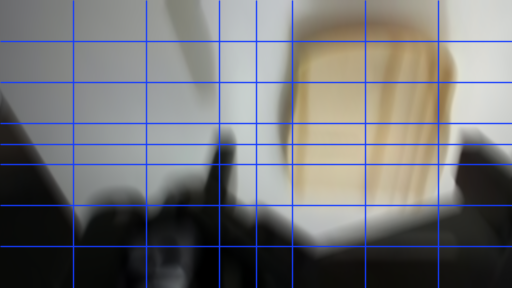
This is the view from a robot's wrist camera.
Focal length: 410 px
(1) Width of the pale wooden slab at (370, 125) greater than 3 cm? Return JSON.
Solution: {"estimate": true}
